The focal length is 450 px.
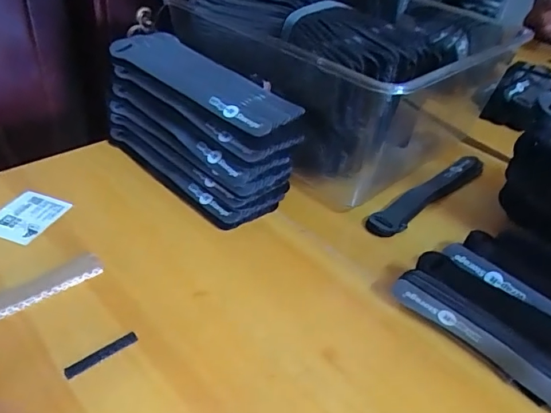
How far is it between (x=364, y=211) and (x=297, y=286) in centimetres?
12.3

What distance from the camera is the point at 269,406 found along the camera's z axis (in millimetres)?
283

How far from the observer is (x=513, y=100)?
25.58 inches

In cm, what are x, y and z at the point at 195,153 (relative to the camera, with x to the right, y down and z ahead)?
(-7.2, -4.8, 40.7)

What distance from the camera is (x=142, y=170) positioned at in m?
0.463

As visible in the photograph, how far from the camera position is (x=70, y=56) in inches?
21.11

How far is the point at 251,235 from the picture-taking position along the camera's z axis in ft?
1.321

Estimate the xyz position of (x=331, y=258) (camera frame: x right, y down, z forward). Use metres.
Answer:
(0.050, 0.046, 0.400)

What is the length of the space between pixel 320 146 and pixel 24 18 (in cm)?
35.2

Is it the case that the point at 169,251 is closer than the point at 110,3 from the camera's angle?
Yes

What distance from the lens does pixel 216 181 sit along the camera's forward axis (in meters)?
0.403

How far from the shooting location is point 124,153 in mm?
482

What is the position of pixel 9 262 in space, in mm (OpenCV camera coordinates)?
(-206, 44, 350)

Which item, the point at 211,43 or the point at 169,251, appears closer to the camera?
the point at 169,251

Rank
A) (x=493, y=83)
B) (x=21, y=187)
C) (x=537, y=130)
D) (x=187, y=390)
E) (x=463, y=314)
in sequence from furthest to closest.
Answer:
(x=493, y=83) → (x=21, y=187) → (x=537, y=130) → (x=463, y=314) → (x=187, y=390)

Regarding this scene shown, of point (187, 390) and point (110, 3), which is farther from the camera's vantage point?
point (110, 3)

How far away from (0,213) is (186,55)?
234 millimetres

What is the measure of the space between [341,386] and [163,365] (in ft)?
0.385

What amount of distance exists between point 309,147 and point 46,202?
0.811 feet

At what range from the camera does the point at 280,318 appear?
335mm

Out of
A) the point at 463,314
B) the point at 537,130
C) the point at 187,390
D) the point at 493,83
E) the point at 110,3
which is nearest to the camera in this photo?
the point at 187,390

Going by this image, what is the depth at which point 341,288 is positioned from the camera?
0.371 m

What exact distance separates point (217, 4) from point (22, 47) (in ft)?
0.769
